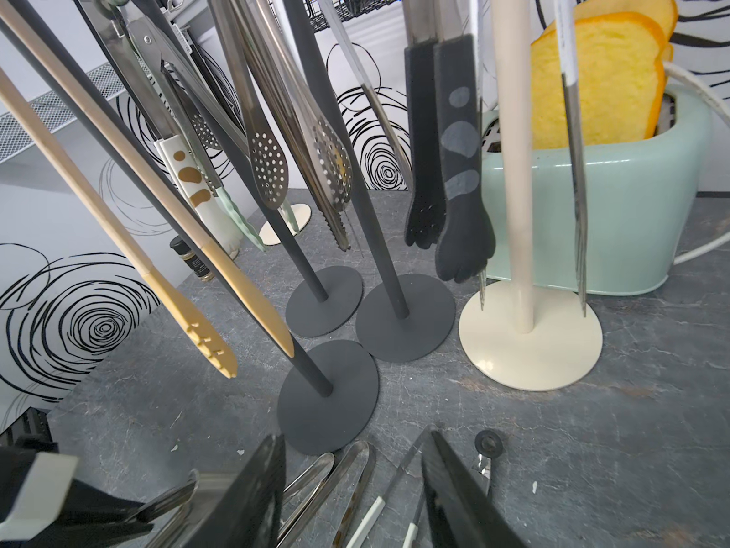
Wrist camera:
Depth reading at point (x=510, y=324)? In cm, please. Round it. Write numbers in words.
Thirty-six centimetres.
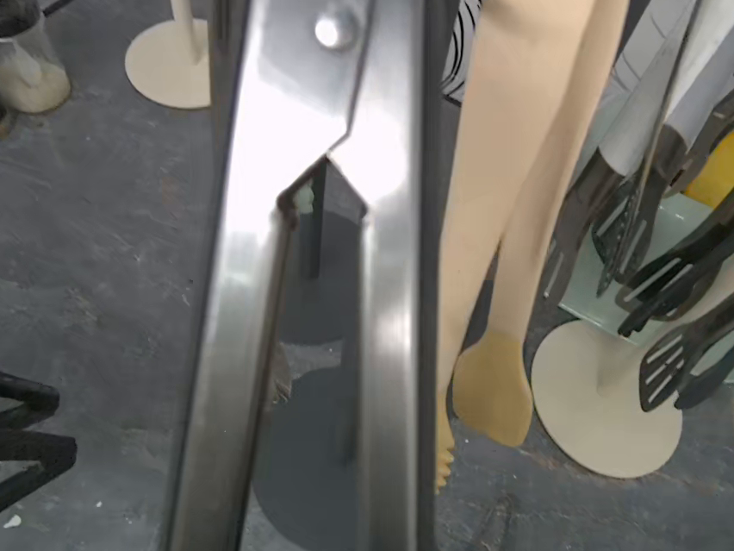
Depth reading at point (x=381, y=75)? In cm, please. Round it. Write numbers in words.
Eight centimetres.
